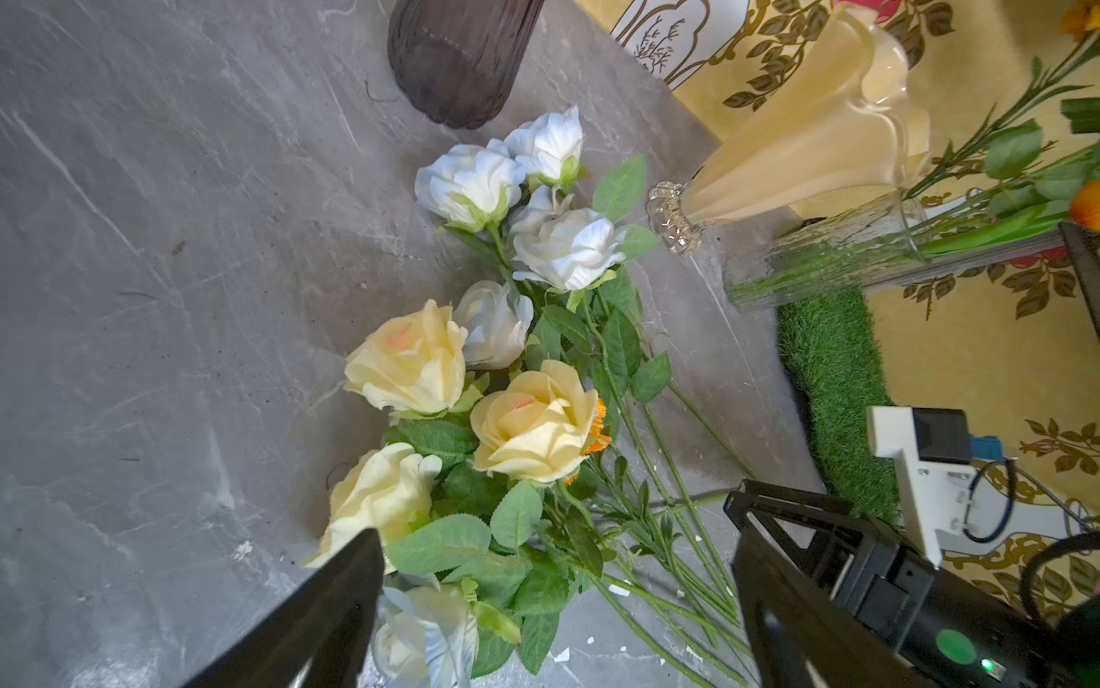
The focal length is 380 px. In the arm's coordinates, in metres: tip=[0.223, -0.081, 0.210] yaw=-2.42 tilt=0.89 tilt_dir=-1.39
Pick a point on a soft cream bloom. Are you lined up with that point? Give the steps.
Soft cream bloom: pixel (407, 368)
Spot straight below the gripper: (414, 491)
Gap right in the image ≈ -0.015 m
Gap up in the image ≈ 0.059 m
Image right, in the arm's axes = (cos(yaw), sin(yaw)) = (cos(-2.42), sin(-2.42)) = (-0.751, -0.661)
Image up, in the arm's axes = (-sin(yaw), cos(yaw)) = (0.661, -0.751)
Move = gap right × image right + gap up × image up = -0.015 × (-0.751, -0.661) + 0.059 × (0.661, -0.751) = (0.050, -0.034) m
New position = tip + move = (0.223, -0.081) + (0.050, -0.034) = (0.273, -0.115) m
Length of the move = √(0.050² + (-0.034)²) = 0.060 m
Lined up (within 0.02 m)? 0.060 ≥ 0.02, so no
